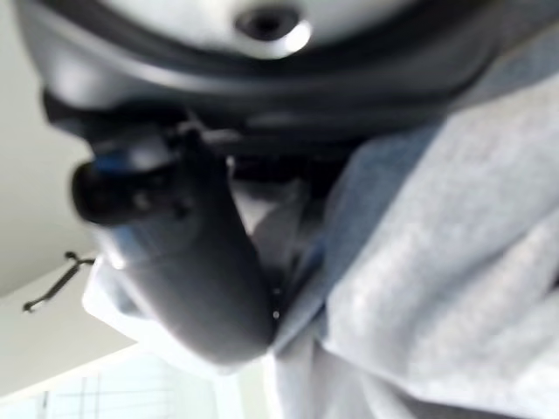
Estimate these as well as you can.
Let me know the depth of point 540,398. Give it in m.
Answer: Around 0.063 m.
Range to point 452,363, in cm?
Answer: Around 7.2 cm.
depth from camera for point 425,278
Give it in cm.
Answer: Around 7.2 cm.
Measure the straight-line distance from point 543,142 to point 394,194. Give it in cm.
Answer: Around 3.2 cm.
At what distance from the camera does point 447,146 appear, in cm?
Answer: Around 6.4 cm.
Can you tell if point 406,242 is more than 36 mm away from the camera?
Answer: Yep.
